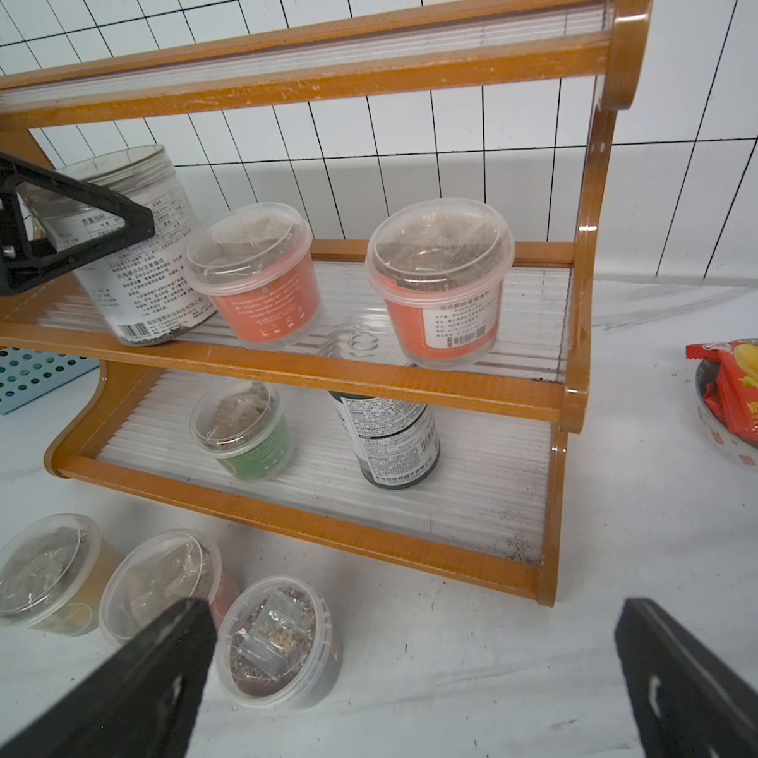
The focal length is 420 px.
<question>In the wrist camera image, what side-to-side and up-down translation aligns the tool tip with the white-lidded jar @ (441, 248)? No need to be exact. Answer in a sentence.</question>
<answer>It needs 0 inches to the right and 2 inches up.</answer>
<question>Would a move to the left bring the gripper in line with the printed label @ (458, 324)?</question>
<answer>No</answer>
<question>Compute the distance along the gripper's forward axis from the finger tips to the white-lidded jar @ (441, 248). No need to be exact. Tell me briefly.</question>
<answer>7 inches in the pointing direction.</answer>
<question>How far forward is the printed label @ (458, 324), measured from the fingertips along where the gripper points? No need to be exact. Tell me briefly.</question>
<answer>About 6 inches along the axis.</answer>
